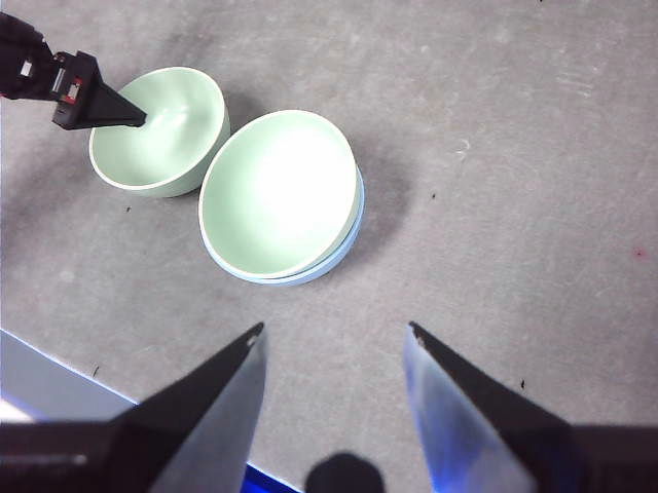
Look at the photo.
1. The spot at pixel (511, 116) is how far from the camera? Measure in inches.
16.3 inches or so.
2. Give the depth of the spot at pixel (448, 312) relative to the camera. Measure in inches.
That's 14.2 inches.
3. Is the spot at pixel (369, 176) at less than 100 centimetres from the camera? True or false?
True.
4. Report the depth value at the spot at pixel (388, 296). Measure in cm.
Around 37.6 centimetres.
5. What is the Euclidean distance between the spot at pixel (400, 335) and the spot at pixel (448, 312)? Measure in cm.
It comes to 4.1 centimetres.
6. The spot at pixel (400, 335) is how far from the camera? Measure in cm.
Looks like 36.2 centimetres.
